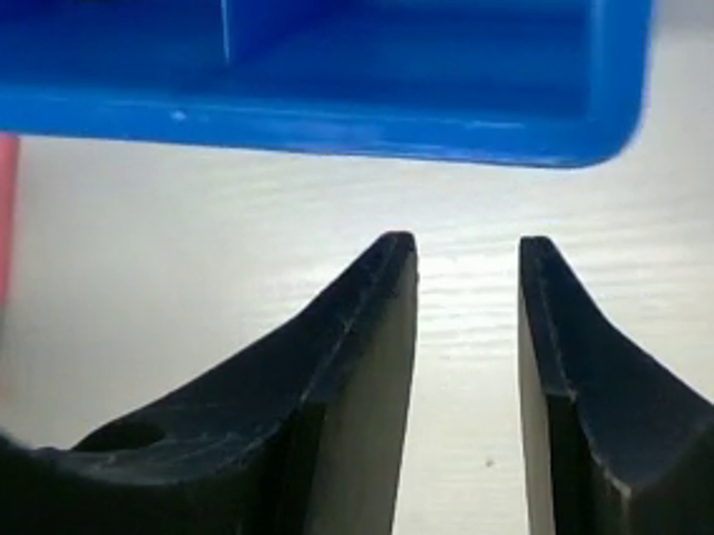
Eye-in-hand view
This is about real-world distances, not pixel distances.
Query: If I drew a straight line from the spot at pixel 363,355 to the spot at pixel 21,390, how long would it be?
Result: 28.6 cm
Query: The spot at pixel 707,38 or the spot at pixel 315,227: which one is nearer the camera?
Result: The spot at pixel 707,38
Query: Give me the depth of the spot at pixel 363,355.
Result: 10.6 cm
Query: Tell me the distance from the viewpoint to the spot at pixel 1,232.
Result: 33.8 cm
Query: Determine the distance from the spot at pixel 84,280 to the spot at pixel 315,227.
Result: 8.5 cm
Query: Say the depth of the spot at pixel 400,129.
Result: 18.6 cm
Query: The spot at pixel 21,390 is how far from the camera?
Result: 36.7 cm
